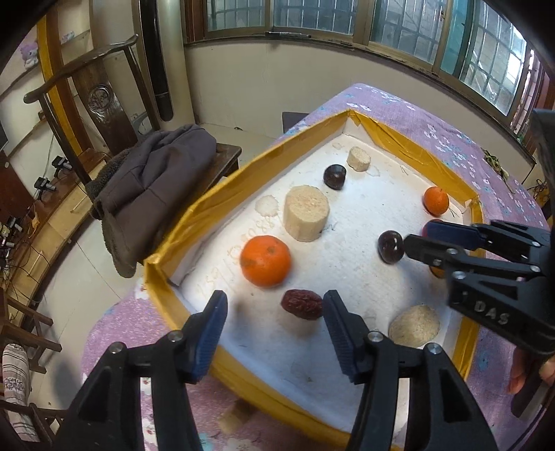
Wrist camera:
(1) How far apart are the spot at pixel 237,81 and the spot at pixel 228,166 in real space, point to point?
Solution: Roughly 111.7 centimetres.
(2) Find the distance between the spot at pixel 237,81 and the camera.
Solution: Roughly 125.4 centimetres from the viewpoint.
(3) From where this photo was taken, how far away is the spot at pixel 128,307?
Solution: Looks like 13.6 centimetres.
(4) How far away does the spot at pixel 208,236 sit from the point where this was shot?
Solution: It's roughly 16.2 centimetres from the lens.
